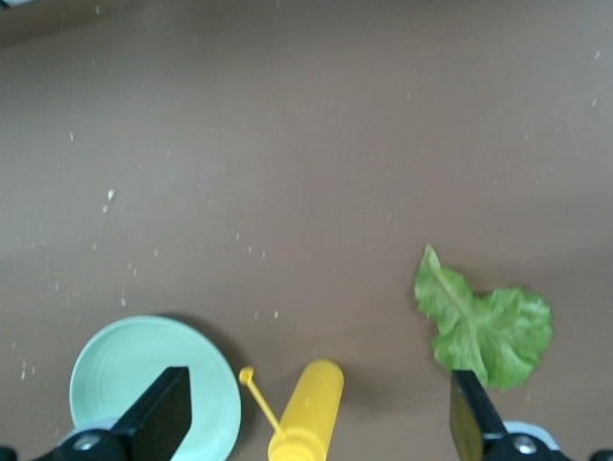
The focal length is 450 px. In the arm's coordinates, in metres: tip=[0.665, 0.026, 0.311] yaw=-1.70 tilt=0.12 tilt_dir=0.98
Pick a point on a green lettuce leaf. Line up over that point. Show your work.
Green lettuce leaf: at (495, 336)
Going straight down, the gripper lands at: (372, 255)
Gap right in the picture ≈ 0.128 m
Gap up in the picture ≈ -0.082 m
Picture right, in the arm's axes = (cos(yaw), sin(yaw)) = (cos(-1.70), sin(-1.70)) = (-0.129, -0.992)
Picture up, in the arm's axes = (-sin(yaw), cos(yaw)) = (0.992, -0.129)
Move = gap right × picture right + gap up × picture up = 0.128 × (-0.129, -0.992) + (-0.082) × (0.992, -0.129) = (-0.098, -0.116) m
Target = tip + move = (0.665, 0.026) + (-0.098, -0.116) = (0.567, -0.090) m
Length of the move = √((-0.098)² + (-0.116)²) = 0.152 m
Lined up before the move (within 0.02 m)? 0.152 ≥ 0.02, so no
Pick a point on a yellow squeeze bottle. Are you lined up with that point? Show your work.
Yellow squeeze bottle: at (301, 439)
Going straight down, the gripper lands at: (372, 255)
Gap right in the picture ≈ -0.049 m
Gap up in the picture ≈ -0.126 m
Picture right, in the arm's axes = (cos(yaw), sin(yaw)) = (cos(-1.70), sin(-1.70)) = (-0.129, -0.992)
Picture up, in the arm's axes = (-sin(yaw), cos(yaw)) = (0.992, -0.129)
Move = gap right × picture right + gap up × picture up = -0.049 × (-0.129, -0.992) + (-0.126) × (0.992, -0.129) = (-0.119, 0.065) m
Target = tip + move = (0.665, 0.026) + (-0.119, 0.065) = (0.546, 0.091) m
Length of the move = √((-0.119)² + 0.065²) = 0.136 m
Lined up (within 0.02 m)? 0.136 ≥ 0.02, so no
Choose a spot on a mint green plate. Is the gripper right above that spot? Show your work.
Mint green plate: at (125, 356)
Going straight down, the gripper lands at: (372, 255)
Gap right in the picture ≈ -0.280 m
Gap up in the picture ≈ -0.116 m
Picture right, in the arm's axes = (cos(yaw), sin(yaw)) = (cos(-1.70), sin(-1.70)) = (-0.129, -0.992)
Picture up, in the arm's axes = (-sin(yaw), cos(yaw)) = (0.992, -0.129)
Move = gap right × picture right + gap up × picture up = -0.280 × (-0.129, -0.992) + (-0.116) × (0.992, -0.129) = (-0.079, 0.293) m
Target = tip + move = (0.665, 0.026) + (-0.079, 0.293) = (0.586, 0.319) m
Length of the move = √((-0.079)² + 0.293²) = 0.303 m
Lined up (within 0.02 m)? 0.303 ≥ 0.02, so no
